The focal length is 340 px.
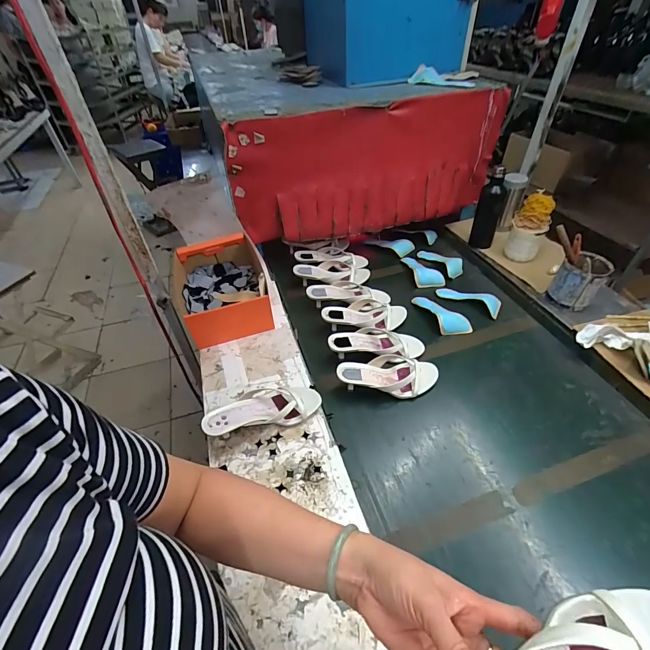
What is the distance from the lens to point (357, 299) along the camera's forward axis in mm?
897

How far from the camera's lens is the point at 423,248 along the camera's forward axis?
1.185m

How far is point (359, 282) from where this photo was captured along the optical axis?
1011 millimetres

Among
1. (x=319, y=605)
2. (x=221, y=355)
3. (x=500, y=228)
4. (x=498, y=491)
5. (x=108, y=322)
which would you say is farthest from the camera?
(x=108, y=322)

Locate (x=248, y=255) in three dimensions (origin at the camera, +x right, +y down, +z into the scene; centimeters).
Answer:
(-22.2, -20.1, 99.5)

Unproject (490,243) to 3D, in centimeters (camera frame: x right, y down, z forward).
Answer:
(55.4, -27.2, 115.4)

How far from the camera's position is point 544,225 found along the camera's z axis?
3.294ft

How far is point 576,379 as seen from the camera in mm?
769

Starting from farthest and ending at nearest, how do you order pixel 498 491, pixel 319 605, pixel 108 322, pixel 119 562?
pixel 108 322, pixel 498 491, pixel 319 605, pixel 119 562

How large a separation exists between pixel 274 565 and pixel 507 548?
415mm

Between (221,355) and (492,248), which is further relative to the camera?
(492,248)

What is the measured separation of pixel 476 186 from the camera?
123.2cm

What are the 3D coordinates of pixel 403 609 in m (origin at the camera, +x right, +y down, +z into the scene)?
(0.058, 0.209, 0.253)

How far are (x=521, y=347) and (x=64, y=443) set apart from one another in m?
0.890

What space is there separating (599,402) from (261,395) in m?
0.709

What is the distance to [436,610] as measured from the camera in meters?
0.241

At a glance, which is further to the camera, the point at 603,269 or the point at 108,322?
the point at 108,322

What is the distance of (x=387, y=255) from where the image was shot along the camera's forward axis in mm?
1151

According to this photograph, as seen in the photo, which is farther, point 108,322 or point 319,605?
point 108,322

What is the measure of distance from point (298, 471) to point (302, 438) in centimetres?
6.3

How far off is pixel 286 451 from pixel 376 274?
633mm

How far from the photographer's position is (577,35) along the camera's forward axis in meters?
1.062

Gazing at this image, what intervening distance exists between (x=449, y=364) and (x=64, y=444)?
741 millimetres
